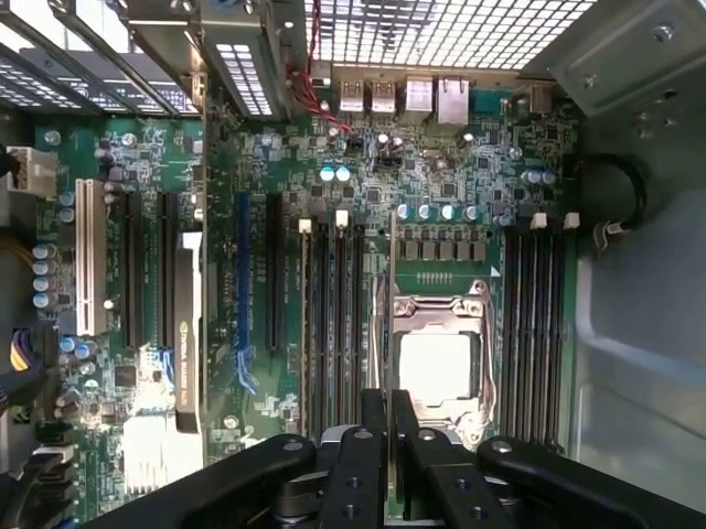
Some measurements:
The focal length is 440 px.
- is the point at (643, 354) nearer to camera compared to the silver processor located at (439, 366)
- yes
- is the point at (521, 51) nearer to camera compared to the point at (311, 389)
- yes
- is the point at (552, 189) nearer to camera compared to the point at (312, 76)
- no
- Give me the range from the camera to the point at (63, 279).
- 0.246 m
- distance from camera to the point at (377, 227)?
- 0.260 m
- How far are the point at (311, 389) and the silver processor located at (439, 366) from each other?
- 0.077 m
